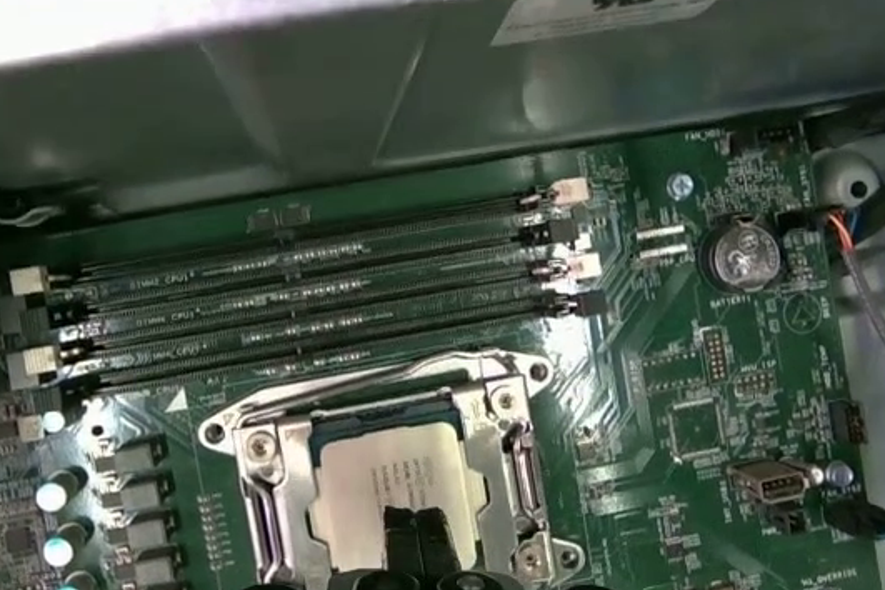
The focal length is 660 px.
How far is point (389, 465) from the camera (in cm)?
18.2
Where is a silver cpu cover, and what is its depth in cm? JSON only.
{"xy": [270, 479], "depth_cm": 18.4}
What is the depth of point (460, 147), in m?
0.177
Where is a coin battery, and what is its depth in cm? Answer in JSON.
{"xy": [744, 254], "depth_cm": 19.2}
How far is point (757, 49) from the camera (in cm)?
12.1
